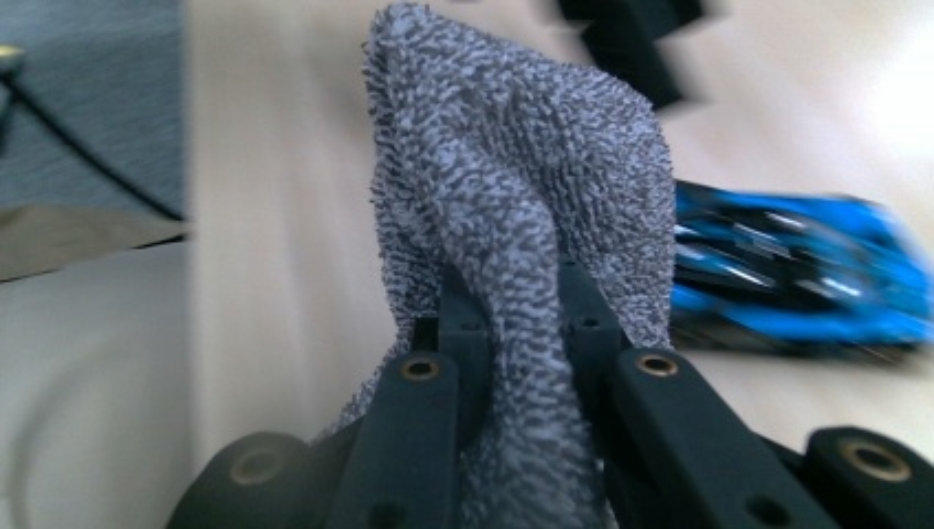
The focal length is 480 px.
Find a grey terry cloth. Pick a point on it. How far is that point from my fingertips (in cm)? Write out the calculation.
Where the fingertips would meet: at (504, 292), depth ≈ 11.2 cm
Grey terry cloth: at (518, 166), depth ≈ 9.7 cm
Ahead = object depth − fingertip depth = 9.7 − 11.2 = -1.5 cm
Right of the fingertips ≈ 0.2 cm
Down from the fingertips ≈ -2.6 cm
Distance = √(ahead² + right² + down²) = √((-1.5)² + 0.2² + (-2.6)²) = 3.0 cm
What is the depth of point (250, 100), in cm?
23.4
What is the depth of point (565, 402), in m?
0.076
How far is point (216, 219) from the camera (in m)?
0.200
